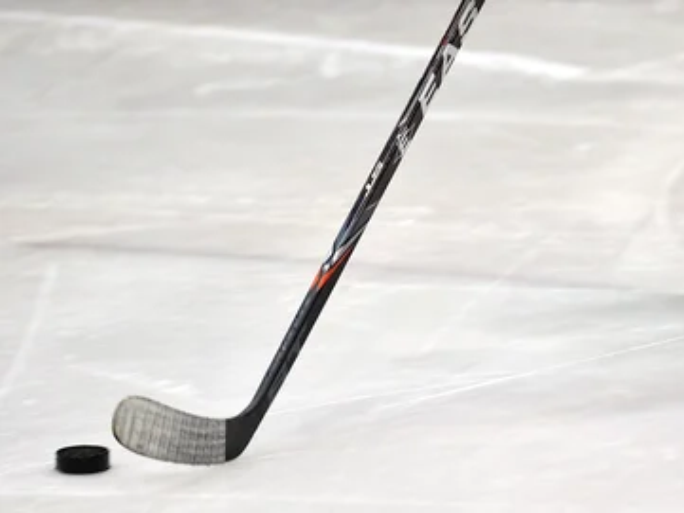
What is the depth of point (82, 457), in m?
9.237
